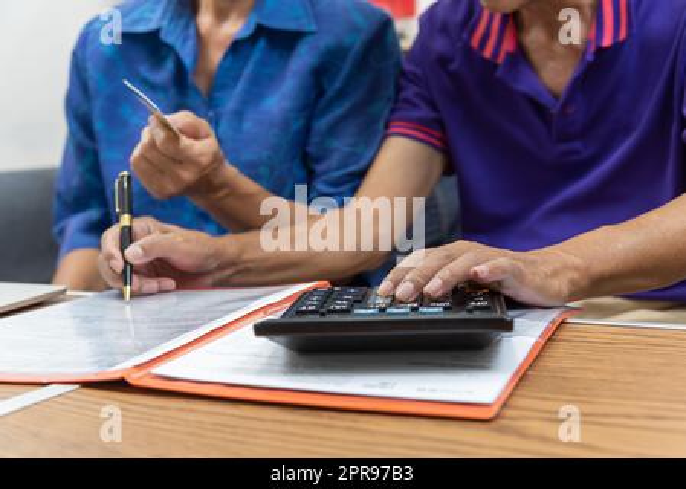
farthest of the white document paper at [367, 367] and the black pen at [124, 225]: The black pen.
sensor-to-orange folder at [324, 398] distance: 71.7 centimeters.
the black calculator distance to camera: 73.8 centimeters.
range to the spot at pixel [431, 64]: 122.5 centimeters.
